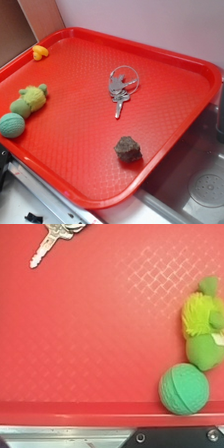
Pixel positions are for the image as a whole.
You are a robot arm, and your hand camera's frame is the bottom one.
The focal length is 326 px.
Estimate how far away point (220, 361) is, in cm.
25.3
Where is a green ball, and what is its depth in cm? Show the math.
Position in the image: (184, 388)
Endpoints: (184, 364), (184, 415)
Apparent span = 415 - 364 = 51 px
Real span: about 3.9 cm
Distance = focal length * real span / apparent span = 326 * 3.9 / 51 = 24.9 cm
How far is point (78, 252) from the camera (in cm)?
28.6
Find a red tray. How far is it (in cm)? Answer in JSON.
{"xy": [147, 409], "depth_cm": 26.3}
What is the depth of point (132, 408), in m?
0.265
